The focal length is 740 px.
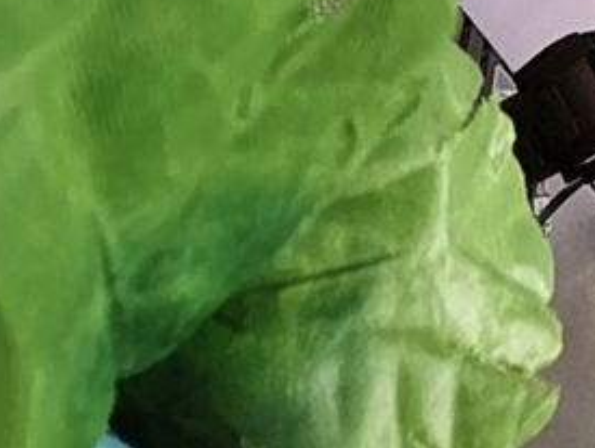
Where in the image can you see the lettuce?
[182, 161]

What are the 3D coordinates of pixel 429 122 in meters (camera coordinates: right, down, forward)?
(0.014, -0.010, 0.074)

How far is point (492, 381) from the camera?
7.9 centimetres

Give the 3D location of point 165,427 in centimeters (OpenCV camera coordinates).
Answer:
(-1.4, 2.3, 8.0)

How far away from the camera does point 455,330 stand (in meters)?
0.078

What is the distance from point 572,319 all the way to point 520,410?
0.543 meters

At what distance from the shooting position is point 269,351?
7.4 cm

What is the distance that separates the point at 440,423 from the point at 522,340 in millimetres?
13

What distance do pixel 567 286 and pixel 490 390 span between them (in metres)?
0.557

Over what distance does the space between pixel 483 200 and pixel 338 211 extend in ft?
0.062

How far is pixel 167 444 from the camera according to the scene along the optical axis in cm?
8.2

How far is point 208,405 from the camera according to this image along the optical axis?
7.5 cm

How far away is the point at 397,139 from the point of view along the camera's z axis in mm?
73

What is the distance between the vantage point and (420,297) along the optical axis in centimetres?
7.7

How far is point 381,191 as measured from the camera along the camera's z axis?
75mm
